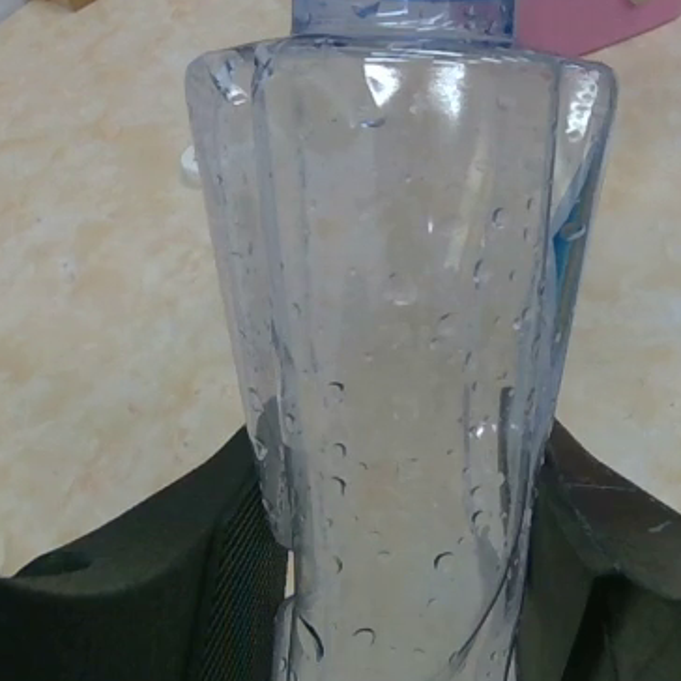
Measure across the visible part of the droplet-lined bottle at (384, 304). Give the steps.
Physical size ≈ 4.1 cm
Opposite edges: (227, 304), (571, 304)
Size in the image = 571 - 227 = 344 px
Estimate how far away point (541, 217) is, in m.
0.088
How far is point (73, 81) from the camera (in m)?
0.599
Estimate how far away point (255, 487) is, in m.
0.101
